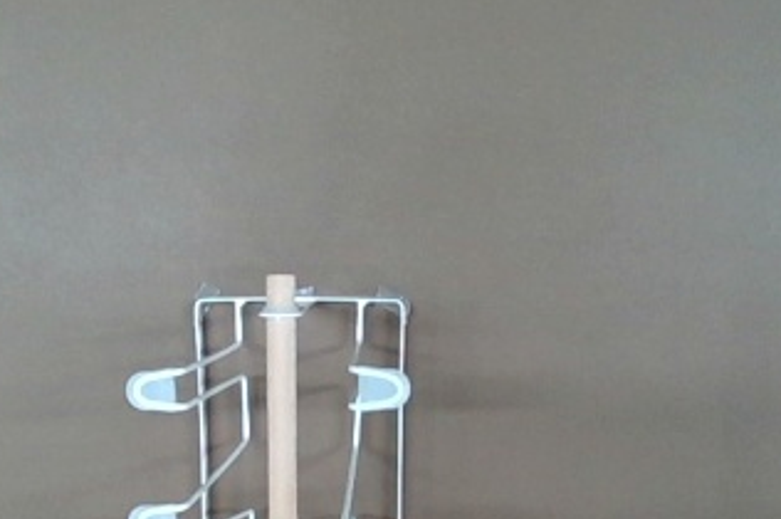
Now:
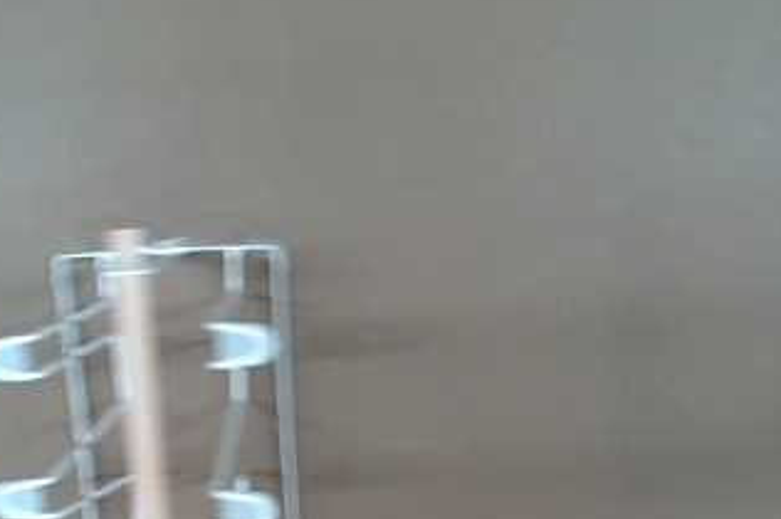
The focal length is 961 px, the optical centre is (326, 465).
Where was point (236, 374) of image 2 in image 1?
[358, 419]
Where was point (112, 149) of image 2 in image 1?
[254, 202]
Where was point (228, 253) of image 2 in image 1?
[360, 304]
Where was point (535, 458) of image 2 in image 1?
out of view
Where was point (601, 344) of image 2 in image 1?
[713, 411]
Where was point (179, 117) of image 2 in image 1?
[319, 176]
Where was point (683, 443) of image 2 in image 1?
out of view
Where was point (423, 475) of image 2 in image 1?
out of view
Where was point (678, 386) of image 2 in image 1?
out of view
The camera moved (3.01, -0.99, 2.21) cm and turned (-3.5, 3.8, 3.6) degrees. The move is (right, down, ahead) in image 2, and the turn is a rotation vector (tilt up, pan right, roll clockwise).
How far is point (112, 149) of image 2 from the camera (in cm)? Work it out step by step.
In image 1: (254, 202)
Lens distortion: small
Without the rotation = (254, 202) rotated by (3.5, -3.8, -3.6) degrees = (169, 143)
Parallax in x = 169 - 112 = 57 px
Pixels from centre = 169 - 326 = -157 px
Depth = (focal length * move right - pixels from centre * move ahead) / parallax = (961 * 3.01 - (-157) * 2.21) / 57 = (2892.61 - (-346.97)) / 57 = 3239.58 / 57 = 56.8 cm
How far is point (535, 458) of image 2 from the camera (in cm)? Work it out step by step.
In image 1: out of view, so can't triangulate
Depth: about 62.0 cm
